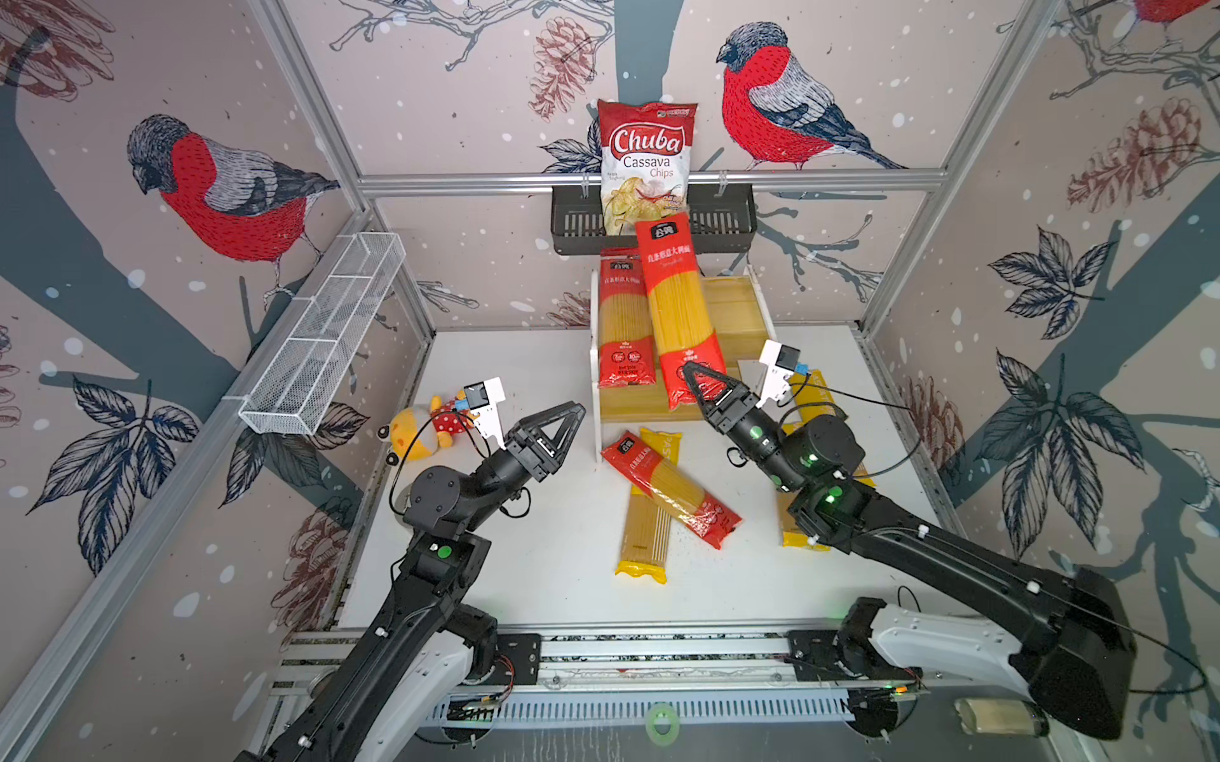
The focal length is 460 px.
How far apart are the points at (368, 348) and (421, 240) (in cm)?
27.7
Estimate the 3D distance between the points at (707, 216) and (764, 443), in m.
0.562
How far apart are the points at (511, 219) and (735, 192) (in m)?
0.492
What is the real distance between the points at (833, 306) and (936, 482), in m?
0.478
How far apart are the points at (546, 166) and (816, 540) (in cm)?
83.4
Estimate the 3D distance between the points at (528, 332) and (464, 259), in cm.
25.3
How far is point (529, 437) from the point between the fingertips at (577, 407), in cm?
9.3
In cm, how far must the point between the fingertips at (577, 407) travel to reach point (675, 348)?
15.4
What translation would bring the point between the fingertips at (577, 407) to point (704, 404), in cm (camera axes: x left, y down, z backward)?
-16.6, -0.6, 2.1
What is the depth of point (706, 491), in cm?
92.3
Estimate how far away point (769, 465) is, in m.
0.574
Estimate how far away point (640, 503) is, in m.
0.903
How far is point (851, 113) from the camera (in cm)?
88.1
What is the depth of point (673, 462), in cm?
97.2
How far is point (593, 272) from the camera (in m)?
0.832
